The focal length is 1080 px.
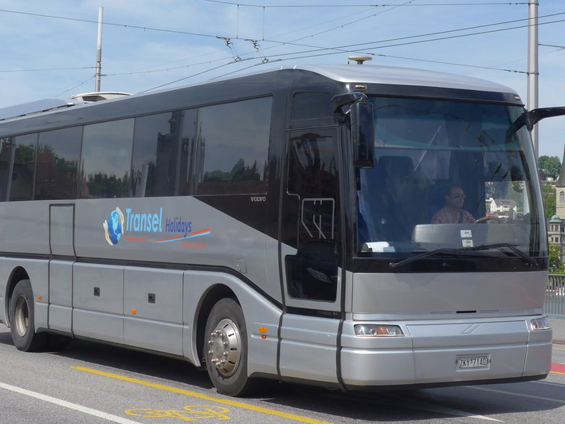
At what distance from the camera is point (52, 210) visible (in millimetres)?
15313

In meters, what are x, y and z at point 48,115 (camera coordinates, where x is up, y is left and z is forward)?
(1.43, 3.51, 16.01)

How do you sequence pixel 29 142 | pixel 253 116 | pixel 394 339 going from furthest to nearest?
pixel 29 142, pixel 253 116, pixel 394 339

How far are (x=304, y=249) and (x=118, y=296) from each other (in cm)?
413

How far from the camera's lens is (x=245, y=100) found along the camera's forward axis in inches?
446

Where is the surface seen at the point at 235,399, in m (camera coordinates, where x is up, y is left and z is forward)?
(-1.88, 0.47, 10.95)

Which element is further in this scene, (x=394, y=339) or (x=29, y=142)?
(x=29, y=142)

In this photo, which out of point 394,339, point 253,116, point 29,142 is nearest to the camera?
point 394,339

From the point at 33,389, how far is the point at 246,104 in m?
3.75

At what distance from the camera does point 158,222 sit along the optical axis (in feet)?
41.3

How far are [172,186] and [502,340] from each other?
433 centimetres

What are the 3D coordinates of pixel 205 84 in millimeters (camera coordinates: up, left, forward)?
(1441, 876, 12164)

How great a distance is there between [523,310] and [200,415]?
3197mm

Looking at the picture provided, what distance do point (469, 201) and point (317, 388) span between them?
332 cm

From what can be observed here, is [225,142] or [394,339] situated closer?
[394,339]

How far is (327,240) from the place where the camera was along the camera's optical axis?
9800mm

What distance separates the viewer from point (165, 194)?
12.6 meters

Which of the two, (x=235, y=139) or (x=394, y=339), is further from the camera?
(x=235, y=139)

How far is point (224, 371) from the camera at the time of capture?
439 inches

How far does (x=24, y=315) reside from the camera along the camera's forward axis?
1612 cm

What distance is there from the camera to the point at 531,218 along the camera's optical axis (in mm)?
10333

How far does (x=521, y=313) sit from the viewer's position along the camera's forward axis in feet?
33.8

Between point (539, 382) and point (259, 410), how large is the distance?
168 inches
